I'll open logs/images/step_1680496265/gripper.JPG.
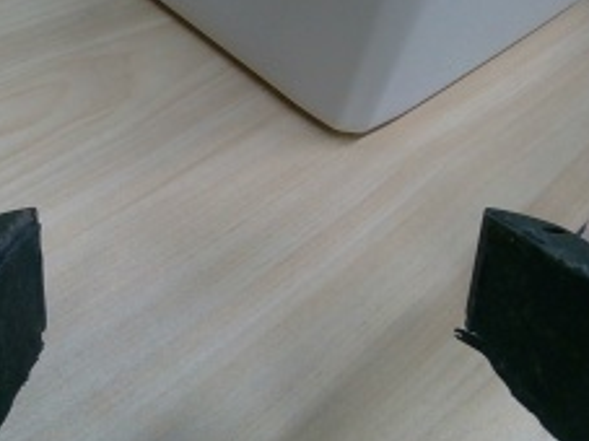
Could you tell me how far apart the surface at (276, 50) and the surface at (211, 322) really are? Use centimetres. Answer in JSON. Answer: {"estimate_cm": 10.1}
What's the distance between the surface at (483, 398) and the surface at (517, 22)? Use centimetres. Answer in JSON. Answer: {"estimate_cm": 15.2}
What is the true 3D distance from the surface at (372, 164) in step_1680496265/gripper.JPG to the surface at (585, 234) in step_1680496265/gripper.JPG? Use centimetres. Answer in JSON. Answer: {"estimate_cm": 7.7}
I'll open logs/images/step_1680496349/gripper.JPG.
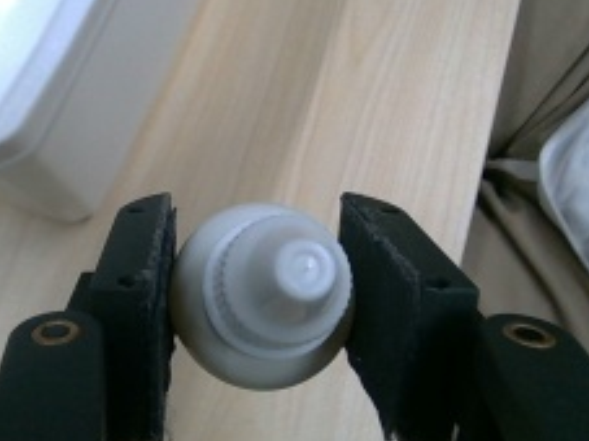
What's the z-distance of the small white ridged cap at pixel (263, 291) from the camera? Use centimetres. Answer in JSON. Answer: {"estimate_cm": 8.0}
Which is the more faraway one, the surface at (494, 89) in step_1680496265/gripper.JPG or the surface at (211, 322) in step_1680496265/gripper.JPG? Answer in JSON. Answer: {"estimate": "surface at (494, 89) in step_1680496265/gripper.JPG"}
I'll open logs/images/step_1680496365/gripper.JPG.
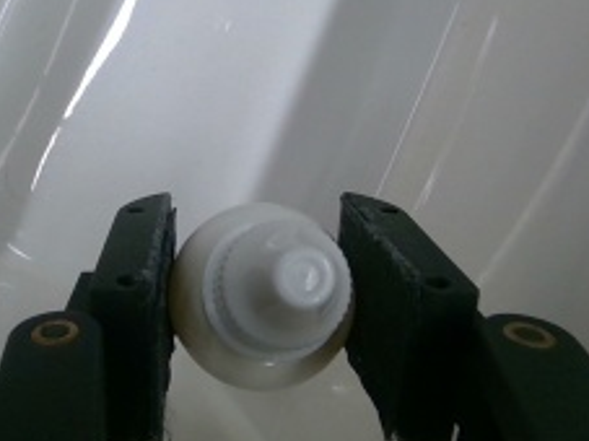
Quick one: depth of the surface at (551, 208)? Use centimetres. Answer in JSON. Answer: {"estimate_cm": 21.7}
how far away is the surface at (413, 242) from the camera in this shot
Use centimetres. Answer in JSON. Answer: {"estimate_cm": 9.0}
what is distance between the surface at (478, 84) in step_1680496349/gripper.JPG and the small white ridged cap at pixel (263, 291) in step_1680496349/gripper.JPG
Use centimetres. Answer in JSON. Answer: {"estimate_cm": 23.6}
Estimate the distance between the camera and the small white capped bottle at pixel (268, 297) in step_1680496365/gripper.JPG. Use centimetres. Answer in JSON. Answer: {"estimate_cm": 8.0}
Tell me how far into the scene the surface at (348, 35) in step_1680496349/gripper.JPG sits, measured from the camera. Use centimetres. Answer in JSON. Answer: {"estimate_cm": 28.1}
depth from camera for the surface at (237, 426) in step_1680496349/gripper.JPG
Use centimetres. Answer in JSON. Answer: {"estimate_cm": 23.7}
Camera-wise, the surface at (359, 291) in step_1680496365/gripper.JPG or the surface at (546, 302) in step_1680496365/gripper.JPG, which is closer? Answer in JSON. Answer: {"estimate": "surface at (359, 291) in step_1680496365/gripper.JPG"}
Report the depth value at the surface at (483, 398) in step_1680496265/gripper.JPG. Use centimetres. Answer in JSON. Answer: {"estimate_cm": 16.1}
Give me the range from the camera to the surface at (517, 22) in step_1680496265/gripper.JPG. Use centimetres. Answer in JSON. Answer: {"estimate_cm": 23.6}
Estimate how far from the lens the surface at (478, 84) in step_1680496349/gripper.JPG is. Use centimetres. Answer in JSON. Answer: {"estimate_cm": 28.4}
